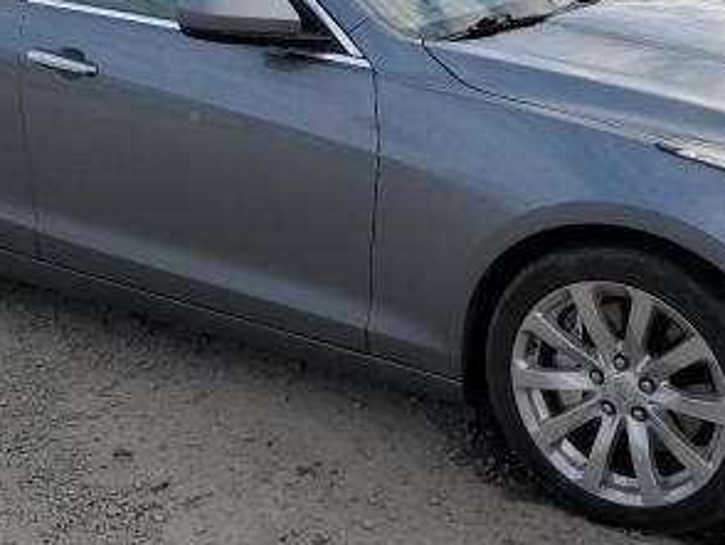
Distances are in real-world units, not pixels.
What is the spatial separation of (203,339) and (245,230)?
2.98ft

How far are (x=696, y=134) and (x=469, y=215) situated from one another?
1.97ft

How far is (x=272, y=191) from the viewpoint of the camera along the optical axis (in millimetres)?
3748

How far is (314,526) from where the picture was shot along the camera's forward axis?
3.49 m

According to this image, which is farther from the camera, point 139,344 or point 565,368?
point 139,344

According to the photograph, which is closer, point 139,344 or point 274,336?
point 274,336

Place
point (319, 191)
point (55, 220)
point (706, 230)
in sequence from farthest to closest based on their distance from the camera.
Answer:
1. point (55, 220)
2. point (319, 191)
3. point (706, 230)

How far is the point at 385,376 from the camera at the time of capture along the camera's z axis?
3.73 meters

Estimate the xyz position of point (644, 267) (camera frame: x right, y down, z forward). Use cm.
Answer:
(67, -1, 314)

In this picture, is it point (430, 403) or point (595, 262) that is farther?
point (430, 403)

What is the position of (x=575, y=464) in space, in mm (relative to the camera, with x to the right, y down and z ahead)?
(549, 493, 3433)

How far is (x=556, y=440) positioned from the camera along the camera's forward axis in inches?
136

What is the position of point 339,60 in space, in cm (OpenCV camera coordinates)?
(-6, -58, 362)

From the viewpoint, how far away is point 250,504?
361cm

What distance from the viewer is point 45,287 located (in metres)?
4.58

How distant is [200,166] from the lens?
12.7 ft

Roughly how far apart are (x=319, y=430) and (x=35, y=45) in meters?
1.51

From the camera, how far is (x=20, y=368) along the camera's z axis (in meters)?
4.49

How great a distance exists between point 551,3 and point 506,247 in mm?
1117

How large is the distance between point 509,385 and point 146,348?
1587mm

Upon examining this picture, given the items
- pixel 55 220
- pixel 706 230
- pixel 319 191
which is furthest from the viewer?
pixel 55 220

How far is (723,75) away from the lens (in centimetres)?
350

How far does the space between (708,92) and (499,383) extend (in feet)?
3.05
